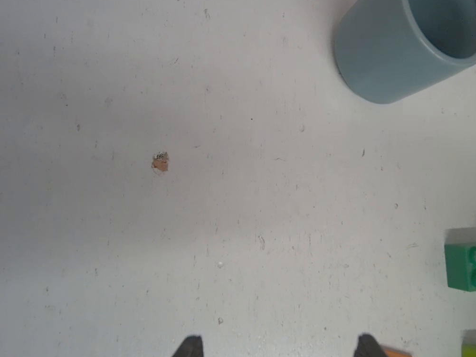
The grey-blue cup lands on which side, right or left, if the image is flipped top-to-bottom? Answer in JSON. Answer: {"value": "right"}
After spinning the image a half circle, would the grey-blue cup lie left or right of centre? Answer in JSON. Answer: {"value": "left"}
